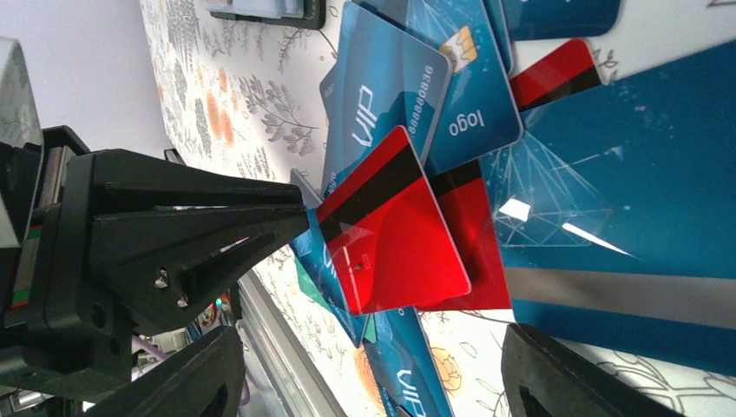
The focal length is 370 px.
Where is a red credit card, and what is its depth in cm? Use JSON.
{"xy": [399, 269], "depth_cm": 13.3}
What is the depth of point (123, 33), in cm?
56.7
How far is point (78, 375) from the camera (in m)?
0.123
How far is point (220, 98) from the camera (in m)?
0.295
